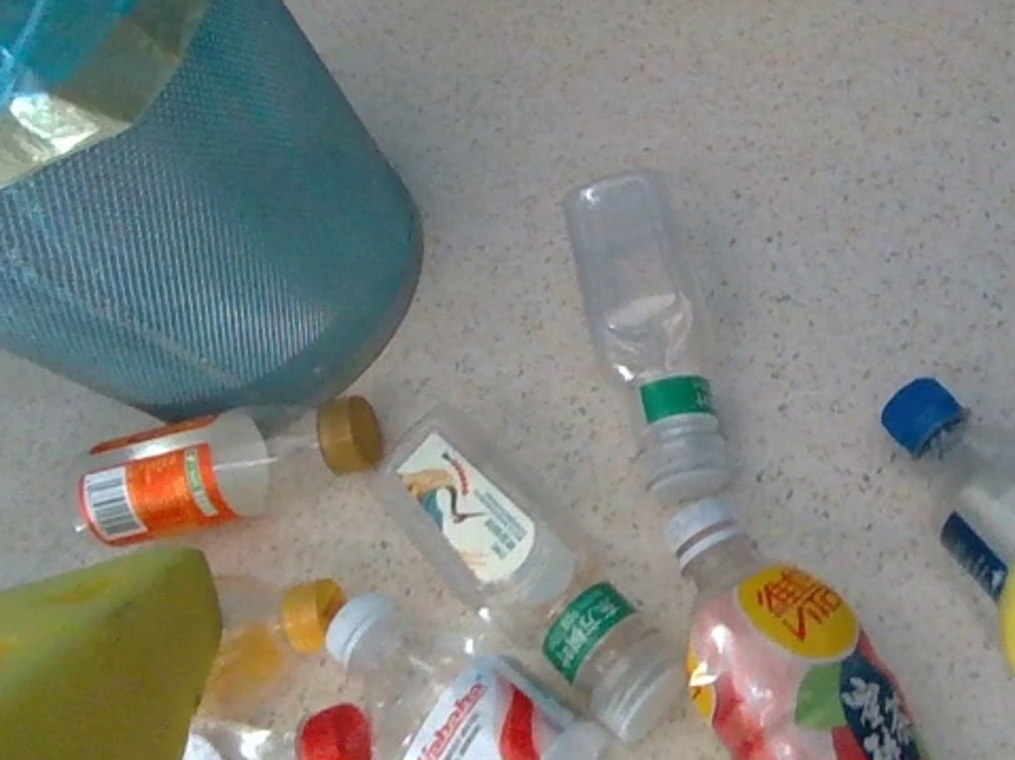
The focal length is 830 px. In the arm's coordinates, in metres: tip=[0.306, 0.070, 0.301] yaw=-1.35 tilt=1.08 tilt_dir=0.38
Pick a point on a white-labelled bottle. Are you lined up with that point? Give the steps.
White-labelled bottle: pixel (496, 536)
Spot straight below the gripper: (793, 752)
Gap right in the image ≈ -0.113 m
Gap up in the image ≈ 0.083 m
Image right, in the arm's axes = (cos(yaw), sin(yaw)) = (cos(-1.35), sin(-1.35)) = (0.219, -0.976)
Image up, in the arm's axes = (-sin(yaw), cos(yaw)) = (0.976, 0.219)
Move = gap right · image right + gap up · image up = -0.113 · (0.219, -0.976) + 0.083 · (0.976, 0.219) = (0.056, 0.128) m
Target = tip + move = (0.306, 0.070) + (0.056, 0.128) = (0.362, 0.198) m
Distance to move = √(0.056² + 0.128²) = 0.140 m
Lined up (within 0.02 m)? 0.140 ≥ 0.02, so no
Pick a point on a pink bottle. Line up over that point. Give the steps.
Pink bottle: pixel (793, 663)
Spot straight below the gripper: (793, 752)
Gap right in the image ≈ 0.004 m
Gap up in the image ≈ 0.027 m
Image right, in the arm's axes = (cos(yaw), sin(yaw)) = (cos(-1.35), sin(-1.35)) = (0.219, -0.976)
Image up, in the arm's axes = (-sin(yaw), cos(yaw)) = (0.976, 0.219)
Move = gap right · image right + gap up · image up = 0.004 · (0.219, -0.976) + 0.027 · (0.976, 0.219) = (0.027, 0.002) m
Target = tip + move = (0.306, 0.070) + (0.027, 0.002) = (0.333, 0.072) m
Distance to move = √(0.027² + 0.002²) = 0.027 m
Lined up before moving (within 0.02 m)? 0.027 ≥ 0.02, so no
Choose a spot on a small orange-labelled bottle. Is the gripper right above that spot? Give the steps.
Small orange-labelled bottle: pixel (191, 485)
Spot straight below the gripper: (793, 752)
Gap right in the image ≈ -0.282 m
Gap up in the image ≈ 0.124 m
Image right, in the arm's axes = (cos(yaw), sin(yaw)) = (cos(-1.35), sin(-1.35)) = (0.219, -0.976)
Image up, in the arm's axes = (-sin(yaw), cos(yaw)) = (0.976, 0.219)
Move = gap right · image right + gap up · image up = -0.282 · (0.219, -0.976) + 0.124 · (0.976, 0.219) = (0.059, 0.302) m
Target = tip + move = (0.306, 0.070) + (0.059, 0.302) = (0.365, 0.372) m
Distance to move = √(0.059² + 0.302²) = 0.308 m
Lined up (within 0.02 m)? 0.308 ≥ 0.02, so no
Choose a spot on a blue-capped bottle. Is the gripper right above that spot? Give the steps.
Blue-capped bottle: pixel (994, 494)
Spot straight below the gripper: (793, 752)
Gap right in the image ≈ 0.084 m
Gap up in the image ≈ 0.083 m
Image right, in the arm's axes = (cos(yaw), sin(yaw)) = (cos(-1.35), sin(-1.35)) = (0.219, -0.976)
Image up, in the arm's axes = (-sin(yaw), cos(yaw)) = (0.976, 0.219)
Move = gap right · image right + gap up · image up = 0.084 · (0.219, -0.976) + 0.083 · (0.976, 0.219) = (0.099, -0.064) m
Target = tip + move = (0.306, 0.070) + (0.099, -0.064) = (0.405, 0.006) m
Distance to move = √(0.099² + (-0.064)²) = 0.118 m
Lined up (within 0.02 m)? 0.118 ≥ 0.02, so no
